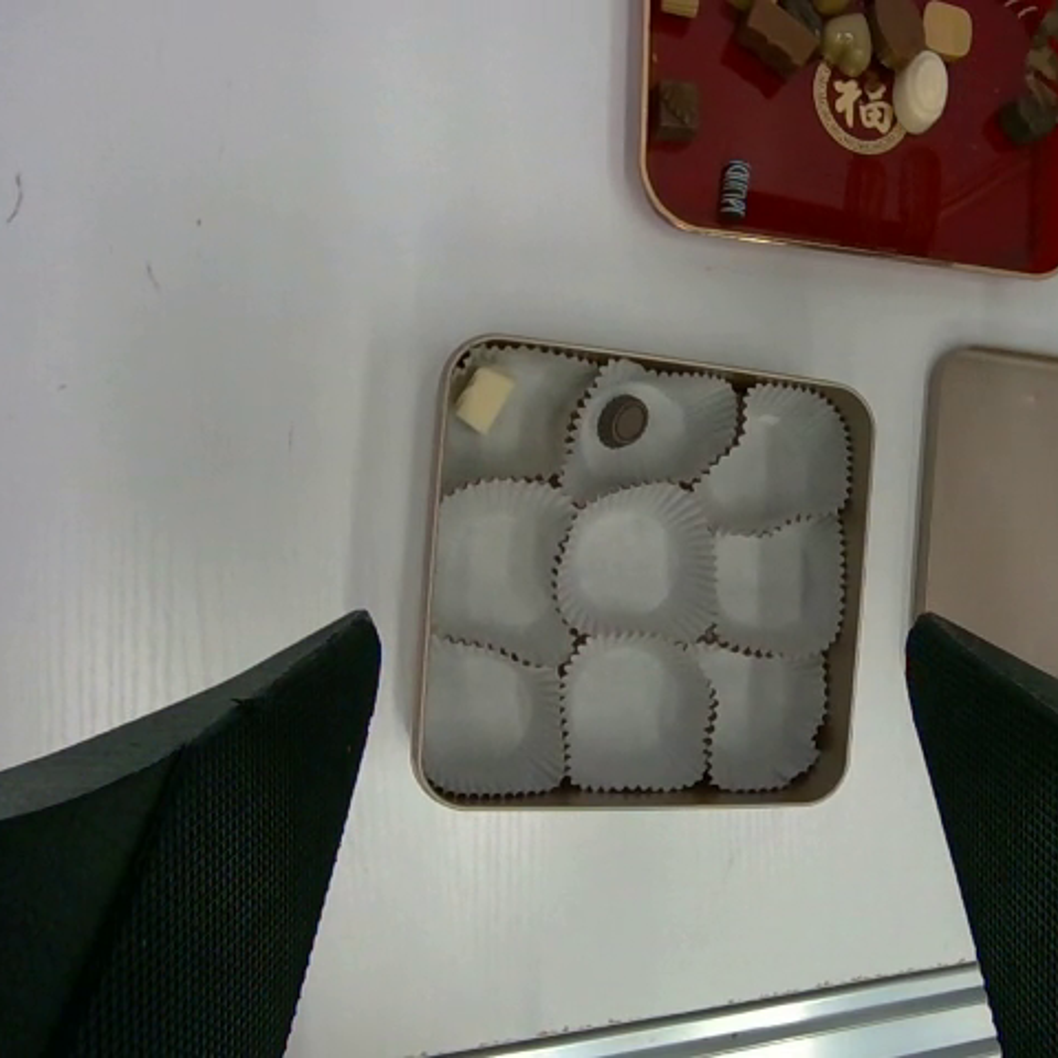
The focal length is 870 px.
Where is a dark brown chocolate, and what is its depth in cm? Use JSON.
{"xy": [675, 98], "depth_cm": 39.1}
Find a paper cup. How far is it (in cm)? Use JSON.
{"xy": [490, 706], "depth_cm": 36.6}
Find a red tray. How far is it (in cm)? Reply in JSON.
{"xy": [955, 197], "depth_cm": 44.5}
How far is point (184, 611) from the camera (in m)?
0.347
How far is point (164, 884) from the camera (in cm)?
8.4
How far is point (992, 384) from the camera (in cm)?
45.4
